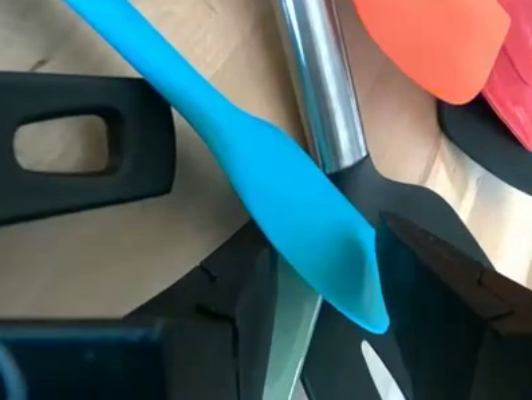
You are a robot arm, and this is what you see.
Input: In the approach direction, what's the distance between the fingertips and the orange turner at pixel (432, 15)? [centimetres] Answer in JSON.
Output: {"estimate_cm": 2.5}
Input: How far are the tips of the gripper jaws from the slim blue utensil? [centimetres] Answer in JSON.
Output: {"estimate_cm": 1.7}
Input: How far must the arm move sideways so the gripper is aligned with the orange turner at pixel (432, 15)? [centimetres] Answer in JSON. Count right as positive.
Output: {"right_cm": 2.6}
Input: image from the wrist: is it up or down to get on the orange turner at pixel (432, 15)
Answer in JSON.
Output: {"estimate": "up"}
